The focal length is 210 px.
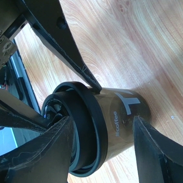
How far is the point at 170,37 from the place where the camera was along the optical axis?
215 mm

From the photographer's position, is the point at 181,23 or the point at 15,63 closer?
the point at 181,23

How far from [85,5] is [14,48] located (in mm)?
168

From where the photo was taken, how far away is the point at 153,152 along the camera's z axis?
84 mm

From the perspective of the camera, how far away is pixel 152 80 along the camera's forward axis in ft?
0.769

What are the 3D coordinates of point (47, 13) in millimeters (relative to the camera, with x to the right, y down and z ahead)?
(-25, -45, 124)

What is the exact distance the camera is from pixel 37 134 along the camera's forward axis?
0.455 m

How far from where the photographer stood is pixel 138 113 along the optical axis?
0.210 m

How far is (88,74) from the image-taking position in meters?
0.174

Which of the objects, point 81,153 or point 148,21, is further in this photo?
point 148,21

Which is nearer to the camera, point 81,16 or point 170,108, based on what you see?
point 170,108

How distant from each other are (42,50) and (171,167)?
1.270 feet

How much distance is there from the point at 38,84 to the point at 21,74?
0.080 metres

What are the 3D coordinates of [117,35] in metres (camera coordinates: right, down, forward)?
(0.034, -0.072, 0.269)

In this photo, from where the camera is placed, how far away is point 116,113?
182 millimetres

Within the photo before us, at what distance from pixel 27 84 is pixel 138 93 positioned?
0.310 metres

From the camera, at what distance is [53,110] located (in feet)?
0.634
